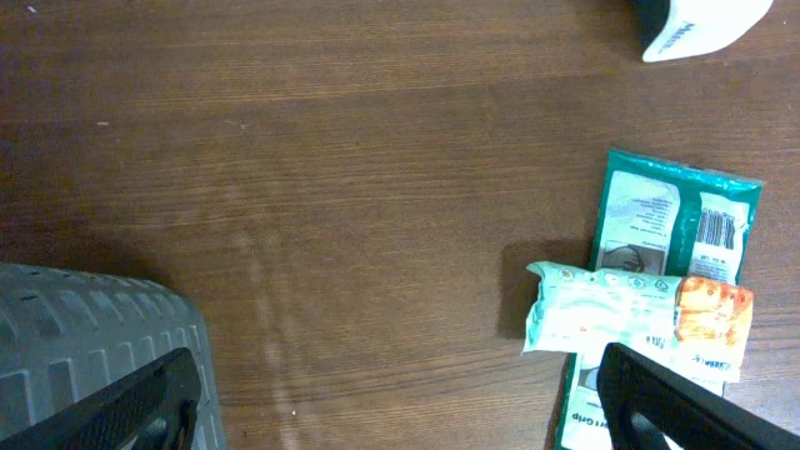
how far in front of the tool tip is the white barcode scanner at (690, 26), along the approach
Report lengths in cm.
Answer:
~30.8 cm
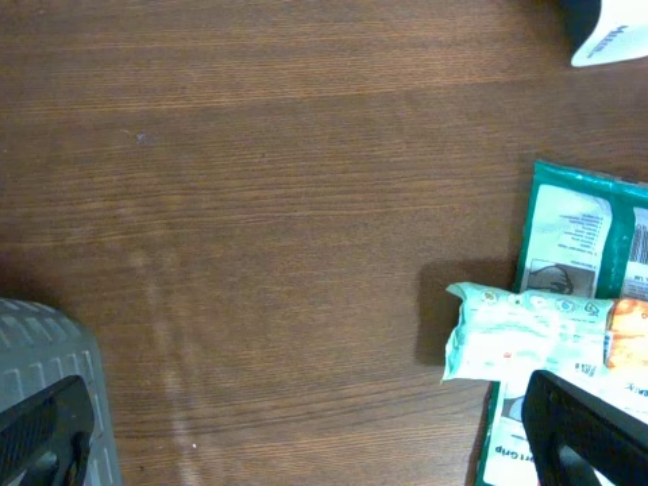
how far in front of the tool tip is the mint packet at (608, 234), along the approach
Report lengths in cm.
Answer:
~25.2 cm
